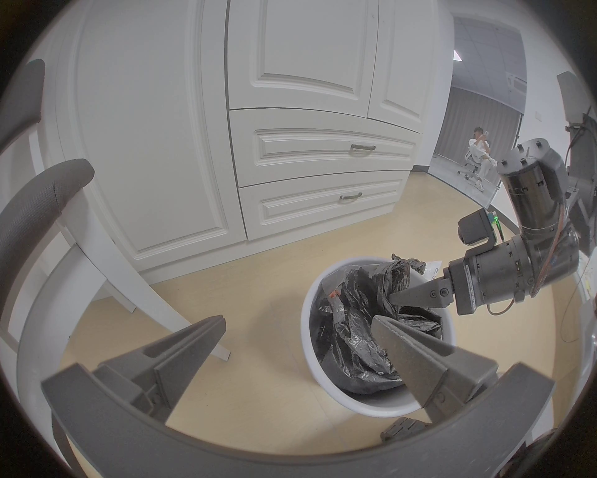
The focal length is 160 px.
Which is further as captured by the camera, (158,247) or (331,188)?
(331,188)

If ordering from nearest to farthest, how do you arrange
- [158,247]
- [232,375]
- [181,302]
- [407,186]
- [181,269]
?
[232,375]
[158,247]
[181,302]
[181,269]
[407,186]

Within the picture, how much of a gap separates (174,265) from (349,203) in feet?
2.172

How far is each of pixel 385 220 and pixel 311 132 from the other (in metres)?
0.618

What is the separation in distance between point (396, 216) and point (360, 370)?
87.4 cm

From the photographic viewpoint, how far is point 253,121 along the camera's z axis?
11.66 inches

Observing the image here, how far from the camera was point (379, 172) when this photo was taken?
57.5 centimetres

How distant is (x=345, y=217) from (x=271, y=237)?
1.077ft

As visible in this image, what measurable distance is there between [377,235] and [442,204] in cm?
93.1

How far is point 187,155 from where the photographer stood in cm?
27.9

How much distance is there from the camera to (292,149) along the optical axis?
378 millimetres

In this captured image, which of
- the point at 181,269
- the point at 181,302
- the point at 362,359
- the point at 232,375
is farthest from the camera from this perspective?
the point at 181,269

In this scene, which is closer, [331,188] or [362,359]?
[362,359]

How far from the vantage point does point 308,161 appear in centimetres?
42.2

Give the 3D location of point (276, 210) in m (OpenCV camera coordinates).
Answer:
(-0.066, -0.087, 0.482)

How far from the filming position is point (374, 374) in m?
0.143

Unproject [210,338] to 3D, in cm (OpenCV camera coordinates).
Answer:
(-4.9, 5.5, 7.4)

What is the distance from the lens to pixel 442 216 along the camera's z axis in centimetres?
88.0

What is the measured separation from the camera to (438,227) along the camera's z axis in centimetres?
76.8

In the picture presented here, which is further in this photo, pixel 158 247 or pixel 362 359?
pixel 158 247

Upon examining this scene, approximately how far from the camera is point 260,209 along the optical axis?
0.456 meters

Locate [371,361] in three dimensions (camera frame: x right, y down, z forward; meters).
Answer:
(0.080, 0.132, 0.139)

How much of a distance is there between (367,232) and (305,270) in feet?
1.187
